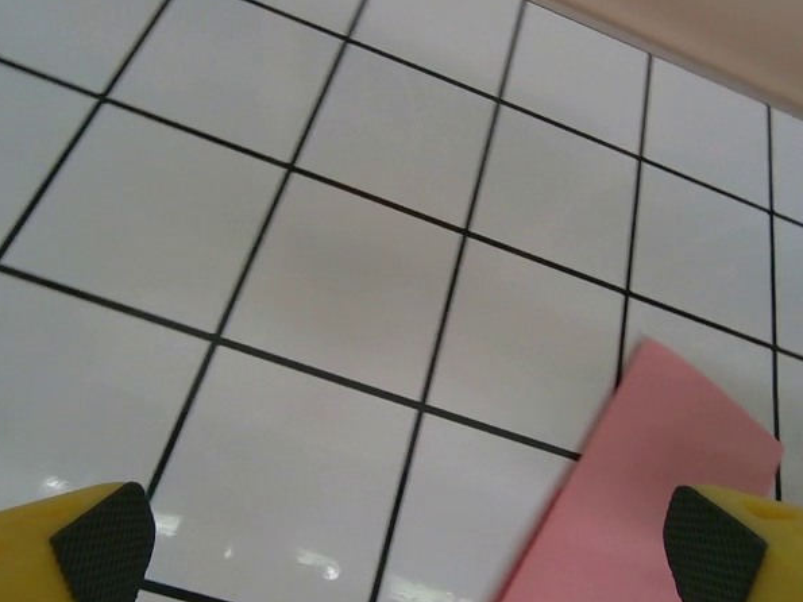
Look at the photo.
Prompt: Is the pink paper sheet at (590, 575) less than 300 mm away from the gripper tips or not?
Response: yes

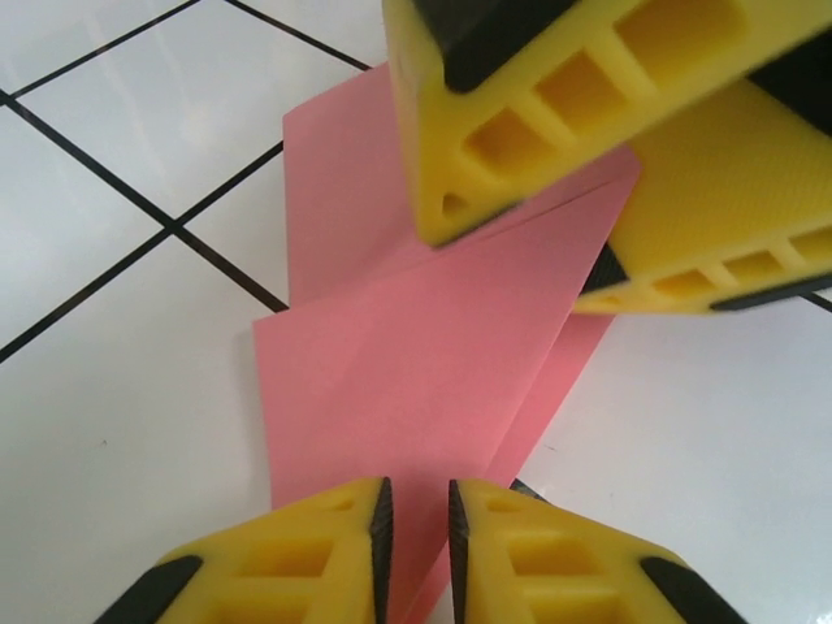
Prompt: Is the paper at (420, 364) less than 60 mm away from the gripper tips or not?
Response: yes

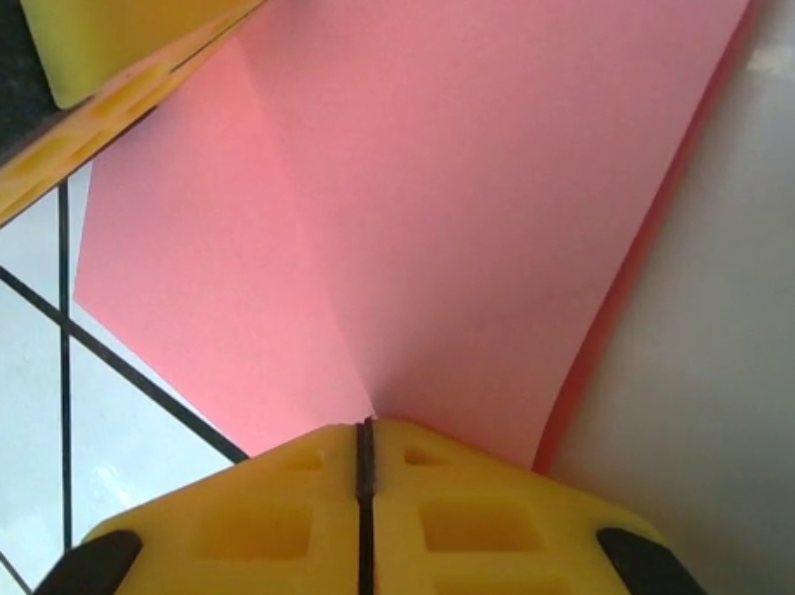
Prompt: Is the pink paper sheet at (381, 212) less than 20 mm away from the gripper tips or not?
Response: no

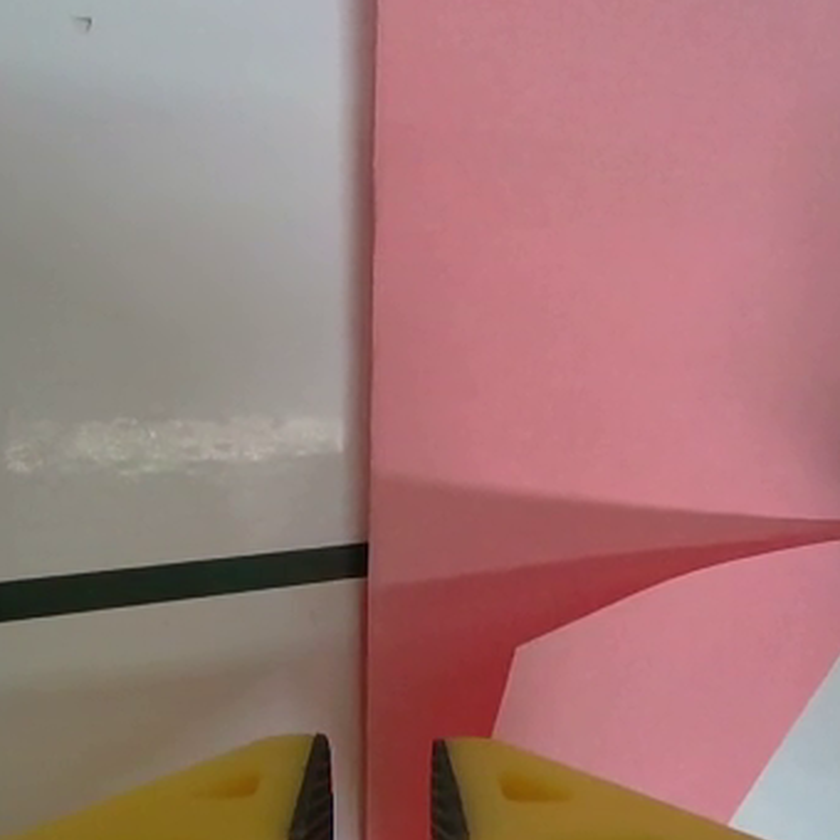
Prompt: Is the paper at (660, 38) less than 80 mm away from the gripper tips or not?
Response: no

